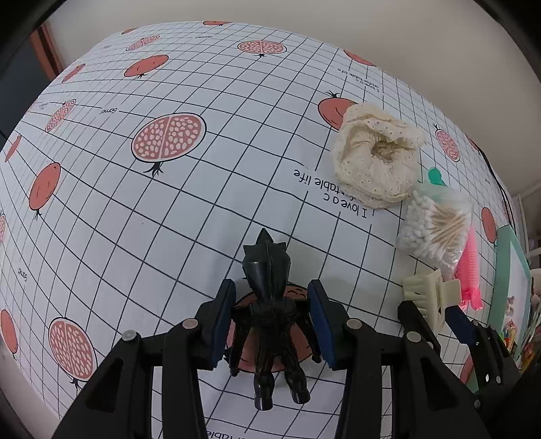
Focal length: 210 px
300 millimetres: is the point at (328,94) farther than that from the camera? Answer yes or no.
No.
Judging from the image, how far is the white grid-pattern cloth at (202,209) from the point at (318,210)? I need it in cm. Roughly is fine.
8 centimetres.
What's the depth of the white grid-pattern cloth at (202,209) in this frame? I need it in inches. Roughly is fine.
5 inches.
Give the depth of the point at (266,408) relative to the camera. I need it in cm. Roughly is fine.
8 centimetres.
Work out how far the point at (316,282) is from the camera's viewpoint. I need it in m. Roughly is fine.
0.10 metres.
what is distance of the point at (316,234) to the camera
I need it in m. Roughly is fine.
0.14 metres.
